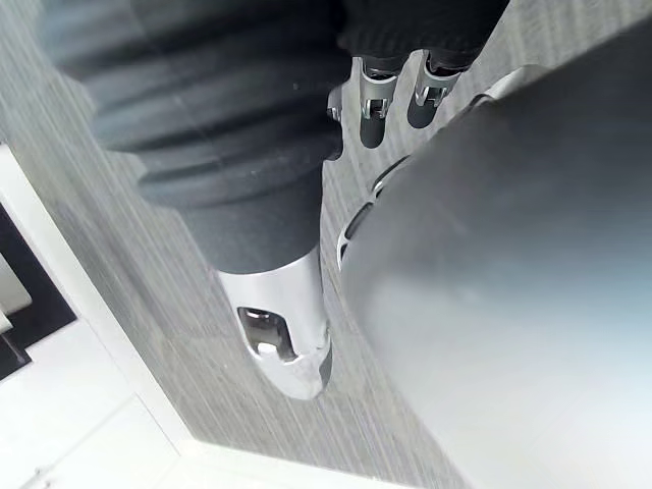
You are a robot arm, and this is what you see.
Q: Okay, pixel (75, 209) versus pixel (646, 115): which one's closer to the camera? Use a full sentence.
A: Between pixel (75, 209) and pixel (646, 115), the one that comes first in depth is pixel (646, 115).
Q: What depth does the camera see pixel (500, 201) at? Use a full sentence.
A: Pixel (500, 201) appears at a camera distance of 9.0 cm.
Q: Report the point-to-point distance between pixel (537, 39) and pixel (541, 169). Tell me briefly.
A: Straight-line distance, pixel (537, 39) to pixel (541, 169): 53.7 cm.
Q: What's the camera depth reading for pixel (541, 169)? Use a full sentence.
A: The camera sees pixel (541, 169) at a depth of 8.6 cm.
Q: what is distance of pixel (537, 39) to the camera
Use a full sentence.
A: The camera is separated from pixel (537, 39) by 45.0 cm.
